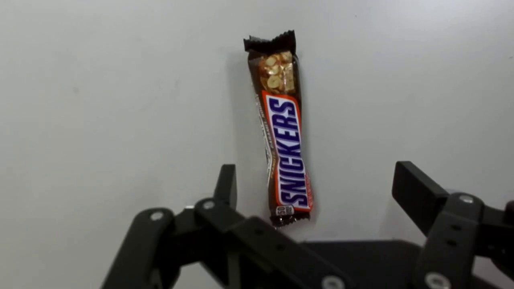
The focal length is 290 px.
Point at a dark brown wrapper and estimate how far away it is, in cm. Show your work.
Pixel: (272, 53)
Edge pixels: (269, 40), (295, 220)
Size in the image = √((295 - 269)² + (220 - 40)²) = 182 px
Physical size ≈ 12.3 cm
Depth = focal length · physical size / size in the image = 290 · 12.3 / 182 = 19.6 cm
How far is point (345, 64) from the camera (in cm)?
20.9
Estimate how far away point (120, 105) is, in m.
0.194
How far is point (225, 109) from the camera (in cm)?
20.4
